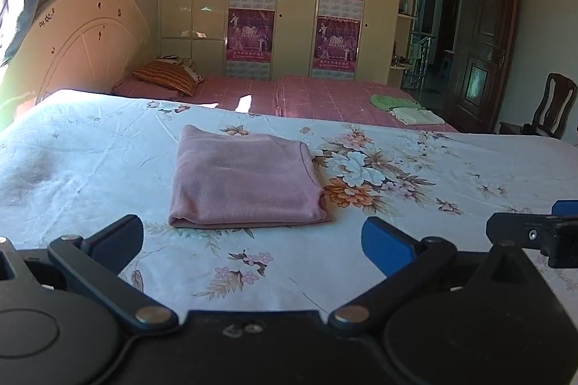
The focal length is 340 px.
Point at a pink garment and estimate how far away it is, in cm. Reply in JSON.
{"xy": [247, 178], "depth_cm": 55.2}
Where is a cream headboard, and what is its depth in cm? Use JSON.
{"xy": [82, 45], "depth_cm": 140.0}
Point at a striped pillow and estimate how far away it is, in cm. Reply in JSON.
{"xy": [167, 73], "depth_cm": 201.4}
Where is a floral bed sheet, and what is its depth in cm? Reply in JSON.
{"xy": [82, 158], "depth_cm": 60.4}
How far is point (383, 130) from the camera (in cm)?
86.1
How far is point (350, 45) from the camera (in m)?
2.854
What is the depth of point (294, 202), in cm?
51.7
